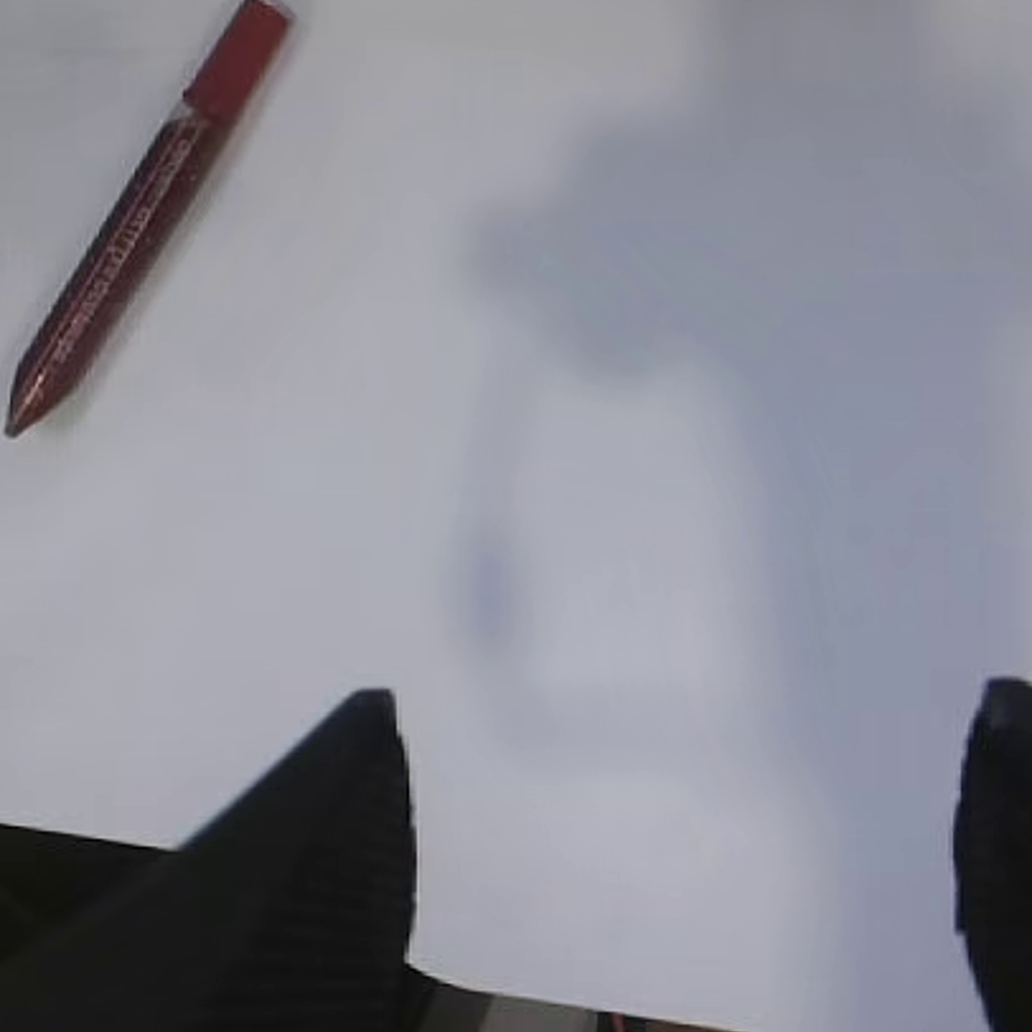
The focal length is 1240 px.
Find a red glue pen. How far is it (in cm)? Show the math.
Position in the image: (146, 207)
Opposite edges: (10, 437), (275, 3)
Size in pixels = sqrt((275 - 10)^2 + (437 - 3)^2) = 509 px
Real size: about 13.1 cm
Depth = focal length * real size / size in pixels = 1240 * 13.1 / 509 = 31.9 cm
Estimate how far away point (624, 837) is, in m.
0.334
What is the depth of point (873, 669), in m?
0.331
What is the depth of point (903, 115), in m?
0.328
